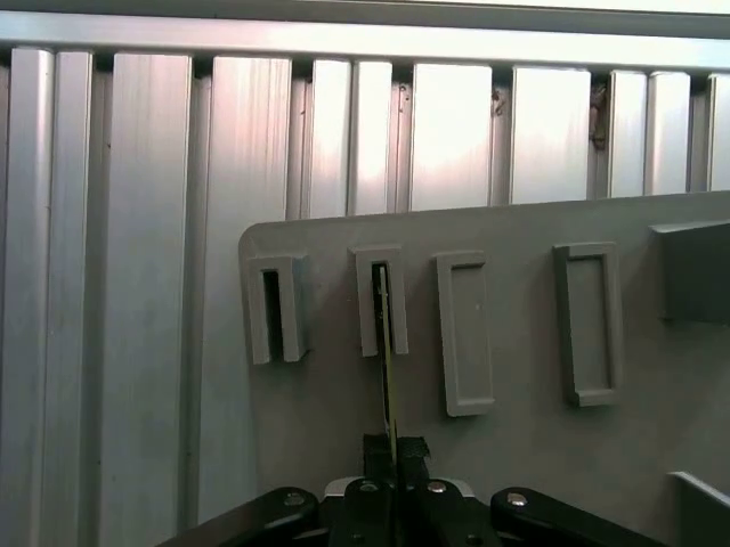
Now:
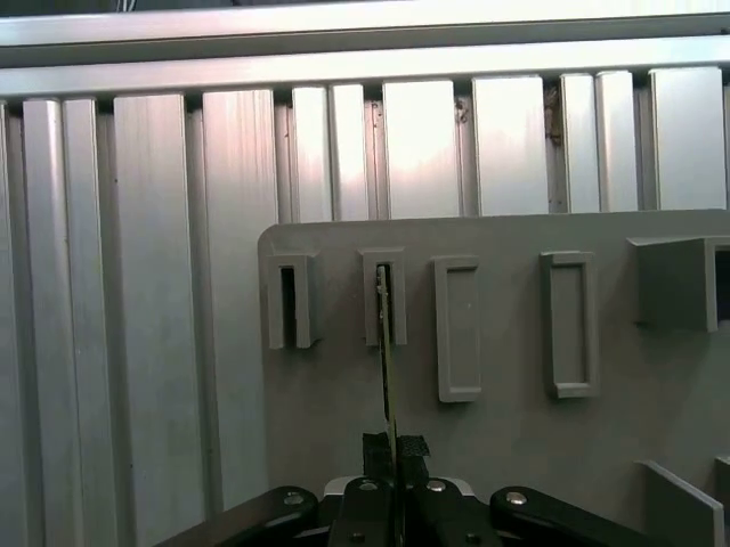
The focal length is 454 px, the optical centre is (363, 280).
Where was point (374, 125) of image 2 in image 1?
[400, 110]
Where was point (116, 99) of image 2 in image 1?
[117, 55]
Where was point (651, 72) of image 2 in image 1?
[712, 76]
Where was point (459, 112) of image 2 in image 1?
[494, 103]
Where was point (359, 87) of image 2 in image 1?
[388, 65]
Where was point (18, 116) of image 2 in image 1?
[6, 65]
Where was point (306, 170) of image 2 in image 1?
[321, 153]
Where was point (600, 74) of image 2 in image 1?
[655, 74]
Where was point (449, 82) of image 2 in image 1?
[488, 69]
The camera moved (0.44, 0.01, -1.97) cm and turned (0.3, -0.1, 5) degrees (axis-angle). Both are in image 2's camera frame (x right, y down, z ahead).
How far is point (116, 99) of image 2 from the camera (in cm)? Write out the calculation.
Match in image 1: (117, 55)
Lens distortion: small
Corrected for the turn = (117, 55) rotated by (-0.3, 0.1, -5) degrees = (100, 80)
Parallax in y = 80 − 99 = -19 px
Pixels from centre = 80 − 280 = -200 px
Depth = (focal length × move down − pixels from centre × move ahead) ÷ parallax = (454 × 0.01 − (-200) × (-1.97)) ÷ (-19) = (4.54 − 394) ÷ (-19) = -389.46 ÷ (-19) = 20.5 cm
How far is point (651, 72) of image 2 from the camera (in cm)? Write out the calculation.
Match in image 1: (712, 76)
Lens distortion: small
Corrected for the turn = (712, 76) rotated by (-0.3, 0.1, -5) degrees = (693, 49)
Parallax in x = 693 − 651 = 42 px
Pixels from centre = 693 − 363 = 330 px
Depth = (focal length × move right − pixels from centre × move ahead) ÷ parallax = (454 × 0.44 − 330 × (-1.97)) ÷ 42 = (199.76 − (-650.1)) ÷ 42 = 849.86 ÷ 42 = 20.2 cm
